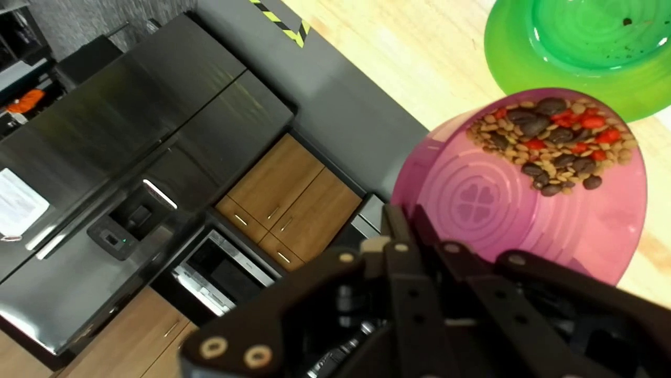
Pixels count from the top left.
Of pixel (x=91, y=81) and pixel (x=14, y=279), the one with the larger depth is pixel (x=91, y=81).
The distance between the lens and pixel (x=391, y=136) is seven feet.
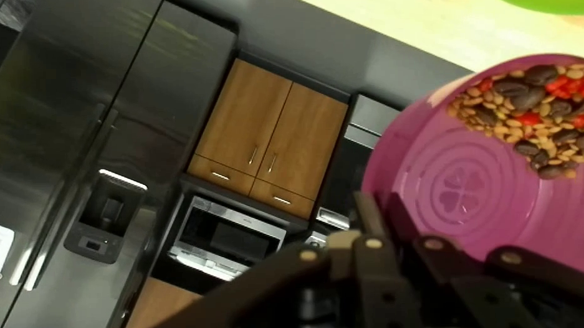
Of pixel (x=269, y=33) and pixel (x=19, y=227), the one with the larger depth is pixel (x=269, y=33).
The distance between the lens and pixel (x=31, y=195) is seven feet.
